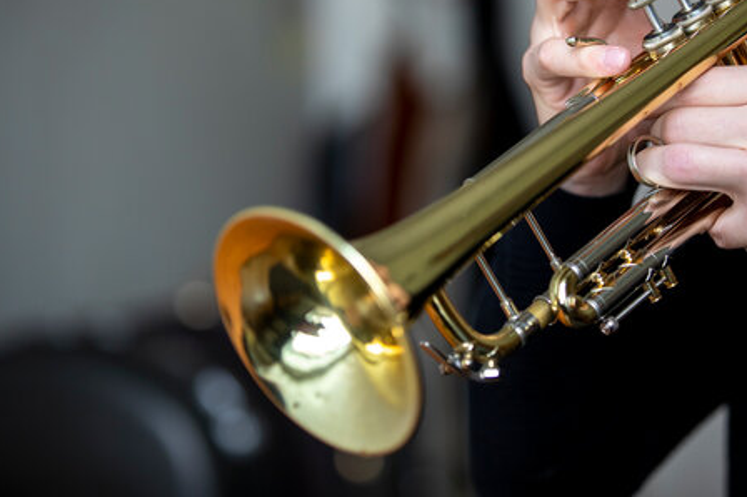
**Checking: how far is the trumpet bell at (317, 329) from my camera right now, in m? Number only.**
0.534

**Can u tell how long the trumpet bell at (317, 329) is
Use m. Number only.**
0.120

